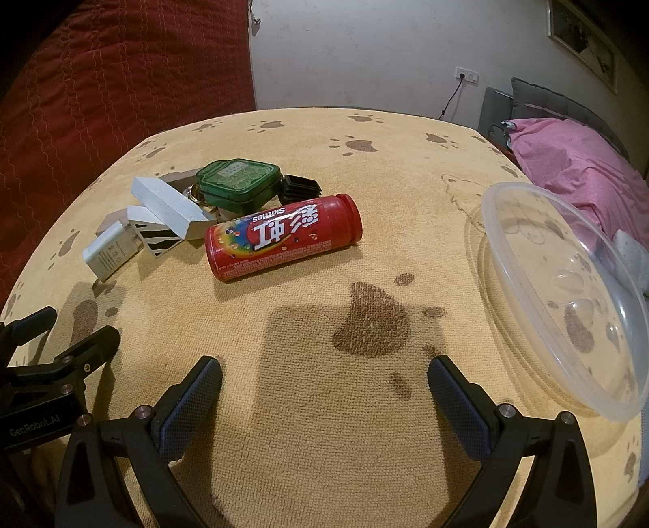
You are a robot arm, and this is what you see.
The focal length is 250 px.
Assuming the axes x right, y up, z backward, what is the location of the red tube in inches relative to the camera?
(-1.4, 1.0, -5.2)
